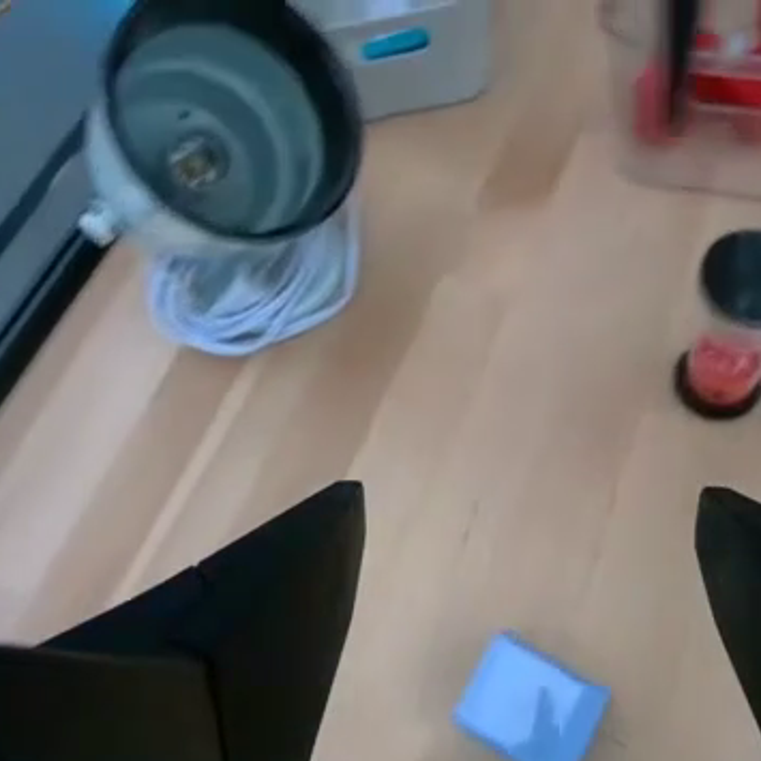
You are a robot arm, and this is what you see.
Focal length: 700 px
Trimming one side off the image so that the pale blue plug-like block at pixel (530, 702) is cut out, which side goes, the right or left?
Right
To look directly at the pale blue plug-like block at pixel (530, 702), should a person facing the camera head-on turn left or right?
Left
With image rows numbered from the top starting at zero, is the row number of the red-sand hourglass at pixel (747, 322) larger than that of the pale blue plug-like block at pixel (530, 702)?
No
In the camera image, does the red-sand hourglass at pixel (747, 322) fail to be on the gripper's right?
No
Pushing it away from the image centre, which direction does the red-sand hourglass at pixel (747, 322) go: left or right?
Right
